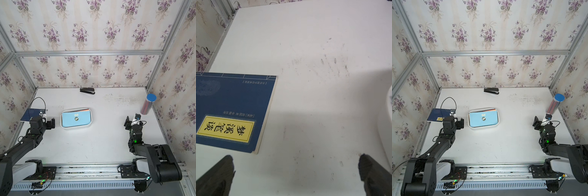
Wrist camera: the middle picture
Q: How much space is there between your fingertips and the book at pixel (x=217, y=111)? Spell it out.
A: Nineteen centimetres.
